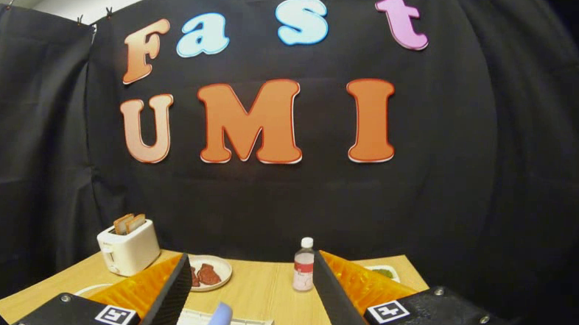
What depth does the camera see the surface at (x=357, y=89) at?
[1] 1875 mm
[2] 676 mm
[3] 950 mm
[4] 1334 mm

2

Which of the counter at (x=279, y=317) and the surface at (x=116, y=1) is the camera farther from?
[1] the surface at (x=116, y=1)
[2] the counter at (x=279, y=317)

1

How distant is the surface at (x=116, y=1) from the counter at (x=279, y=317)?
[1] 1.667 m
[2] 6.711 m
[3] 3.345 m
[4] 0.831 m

1

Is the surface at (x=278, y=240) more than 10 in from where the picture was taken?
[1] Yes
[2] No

1

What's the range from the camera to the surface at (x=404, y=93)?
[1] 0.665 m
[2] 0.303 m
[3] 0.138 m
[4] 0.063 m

1

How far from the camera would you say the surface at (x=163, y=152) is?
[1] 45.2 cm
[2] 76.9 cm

2

